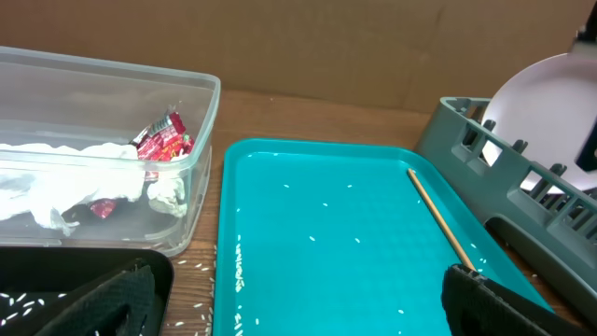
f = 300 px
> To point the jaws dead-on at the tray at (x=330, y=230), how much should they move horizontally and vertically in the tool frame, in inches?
Right: 1.3 inches, then down: 5.2 inches.
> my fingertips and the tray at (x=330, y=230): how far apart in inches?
9.4 inches.
